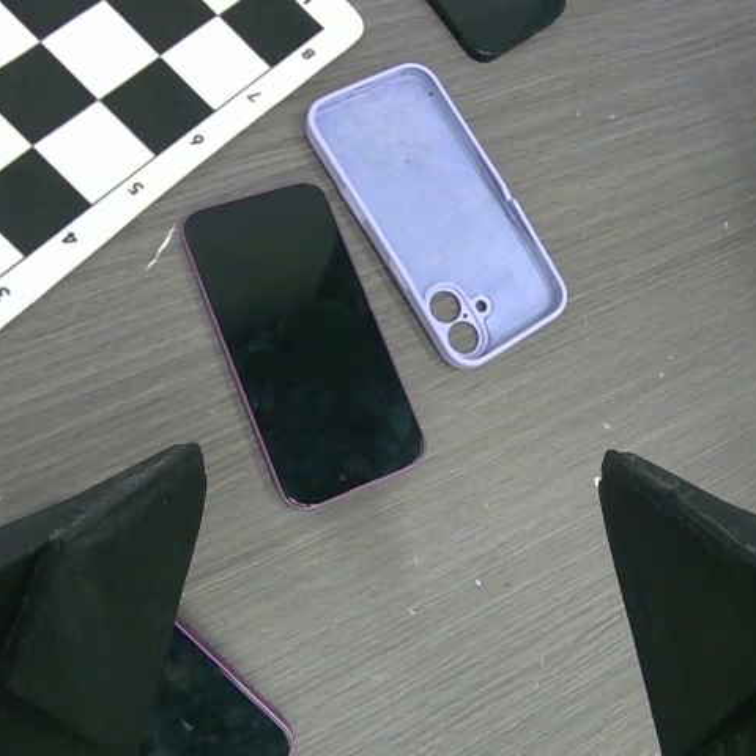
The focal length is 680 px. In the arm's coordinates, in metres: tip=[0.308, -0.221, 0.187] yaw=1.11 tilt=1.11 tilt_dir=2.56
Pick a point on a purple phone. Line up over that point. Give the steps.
Purple phone: pixel (214, 720)
Where the gripper would land: (315, 497)
Offset right in the picture ≈ -0.038 m
Offset up in the picture ≈ -0.092 m
Picture right, in the arm's axes = (cos(yaw), sin(yaw)) = (cos(1.11), sin(1.11)) = (0.445, 0.896)
Picture up, in the arm's axes = (-sin(yaw), cos(yaw)) = (-0.896, 0.445)
Move = offset right · picture right + offset up · picture up = -0.038 · (0.445, 0.896) + (-0.092) · (-0.896, 0.445) = (0.066, -0.075) m
Target = tip + move = (0.308, -0.221) + (0.066, -0.075) = (0.374, -0.296) m
Length of the move = √(0.066² + (-0.075)²) = 0.100 m
Lined up to begin with (within 0.02 m)? 0.100 ≥ 0.02, so no
